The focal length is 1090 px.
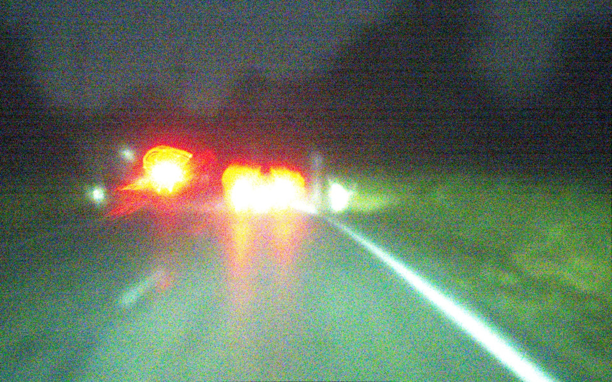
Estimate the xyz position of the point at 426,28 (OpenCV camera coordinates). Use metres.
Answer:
(5.21, -6.69, 46.26)

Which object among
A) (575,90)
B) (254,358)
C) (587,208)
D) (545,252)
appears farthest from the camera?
(575,90)

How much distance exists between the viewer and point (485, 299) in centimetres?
1357

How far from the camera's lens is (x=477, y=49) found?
4675 centimetres

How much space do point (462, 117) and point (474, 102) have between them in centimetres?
89

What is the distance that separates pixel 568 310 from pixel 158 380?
20.0 ft

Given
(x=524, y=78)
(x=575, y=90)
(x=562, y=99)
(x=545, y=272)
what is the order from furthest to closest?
(x=524, y=78), (x=562, y=99), (x=575, y=90), (x=545, y=272)

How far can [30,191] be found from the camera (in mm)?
45708

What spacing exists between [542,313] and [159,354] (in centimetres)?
493

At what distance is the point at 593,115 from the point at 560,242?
14.5ft

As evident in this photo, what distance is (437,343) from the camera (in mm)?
9713

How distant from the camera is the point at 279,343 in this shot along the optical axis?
958cm

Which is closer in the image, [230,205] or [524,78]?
[230,205]

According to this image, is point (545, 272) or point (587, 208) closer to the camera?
point (545, 272)

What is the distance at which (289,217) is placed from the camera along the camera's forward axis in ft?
107

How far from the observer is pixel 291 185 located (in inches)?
1293

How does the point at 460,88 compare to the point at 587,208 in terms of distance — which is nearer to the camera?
the point at 587,208

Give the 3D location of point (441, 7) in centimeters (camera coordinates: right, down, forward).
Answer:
(586, -761, 4648)

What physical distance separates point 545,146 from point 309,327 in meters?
22.5

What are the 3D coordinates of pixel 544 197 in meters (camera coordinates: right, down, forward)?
(6.53, 0.29, 29.67)

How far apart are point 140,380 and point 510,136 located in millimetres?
30268

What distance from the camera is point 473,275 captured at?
16.3 m

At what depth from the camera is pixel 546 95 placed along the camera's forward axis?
32266mm
